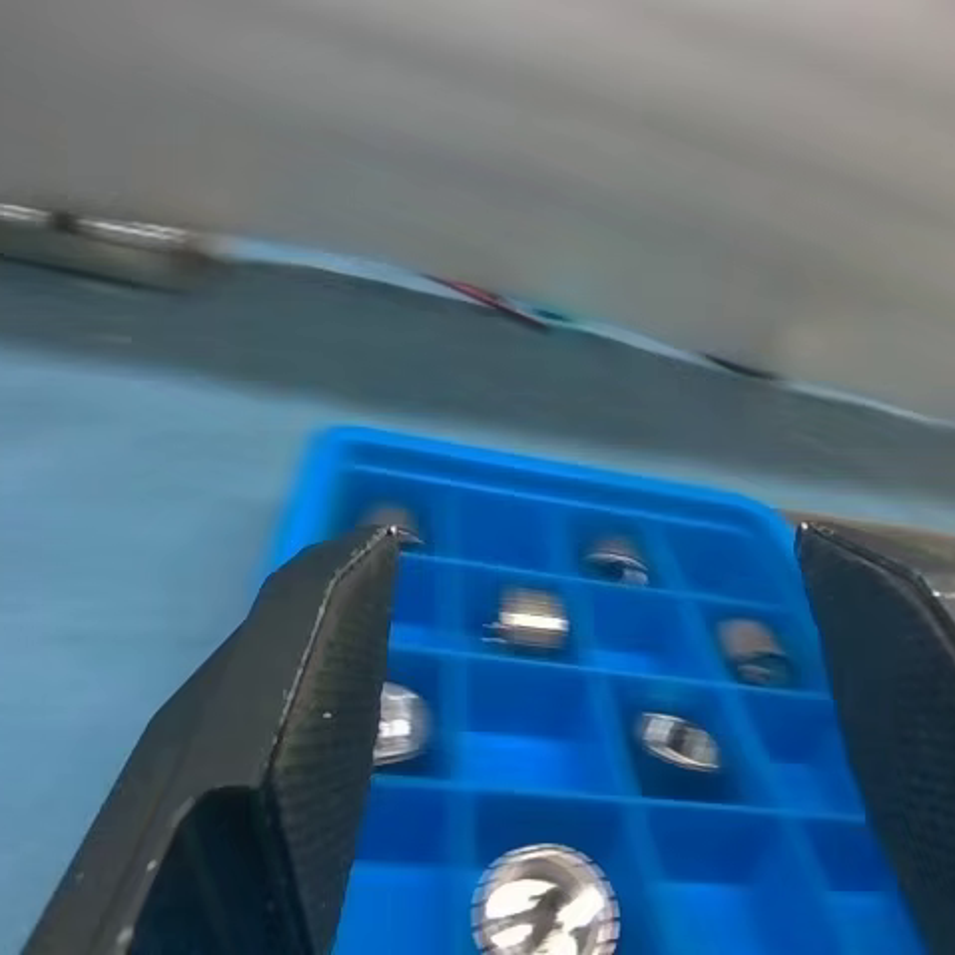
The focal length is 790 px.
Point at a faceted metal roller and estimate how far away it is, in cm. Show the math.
Location: (543, 900)
Endpoints: (473, 899), (615, 899)
Span in the image = 615 - 473 = 142 px
True span ≈ 3.7 cm
Distance from the camera = focal length * true span / span in the image = 790 * 3.7 / 142 = 20.6 cm
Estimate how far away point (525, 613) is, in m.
0.299
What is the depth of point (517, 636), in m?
0.292
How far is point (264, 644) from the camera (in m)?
0.073
